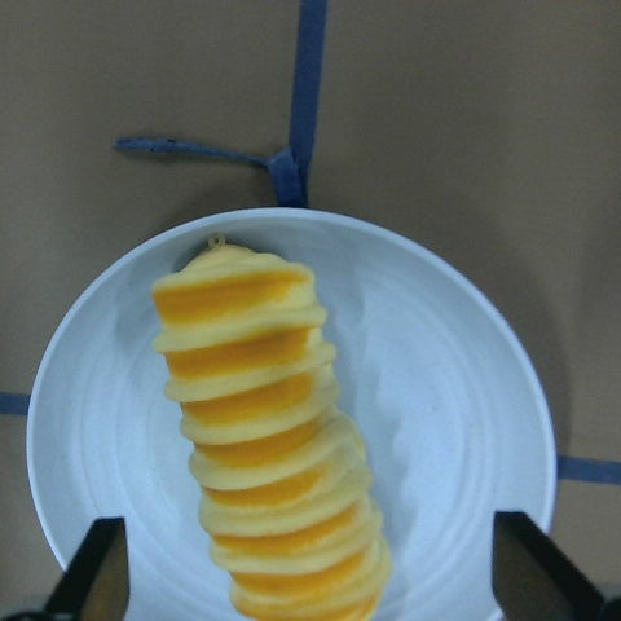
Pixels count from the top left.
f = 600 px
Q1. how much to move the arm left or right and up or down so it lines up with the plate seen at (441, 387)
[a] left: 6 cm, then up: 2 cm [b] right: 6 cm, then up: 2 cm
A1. [b]

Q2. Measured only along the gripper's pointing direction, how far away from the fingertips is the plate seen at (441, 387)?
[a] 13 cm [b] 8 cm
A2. [b]

